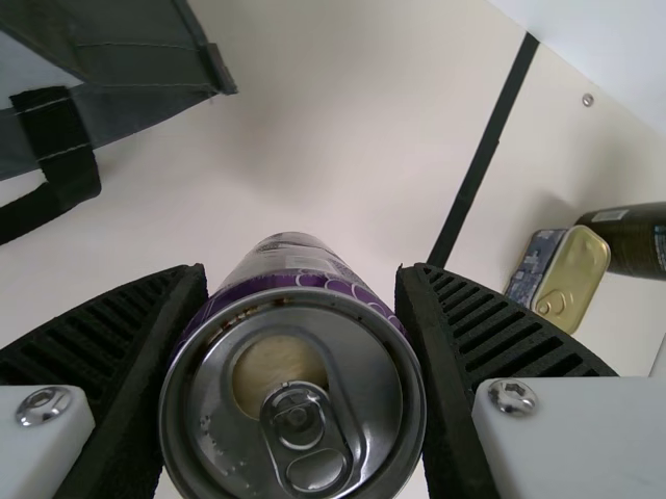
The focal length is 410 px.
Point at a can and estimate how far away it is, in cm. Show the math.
Location: (340, 436)
Opposite edges: (171, 365), (418, 365)
Span in pixels = 418 − 171 = 247 px
Physical span ≈ 5.0 cm
Depth = focal length × physical span ÷ span in pixels = 410 × 5.0 ÷ 247 = 8.3 cm
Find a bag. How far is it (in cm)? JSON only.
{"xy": [96, 72], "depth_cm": 17.3}
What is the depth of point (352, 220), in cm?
36.2
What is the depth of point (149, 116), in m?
0.219
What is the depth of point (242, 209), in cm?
33.6
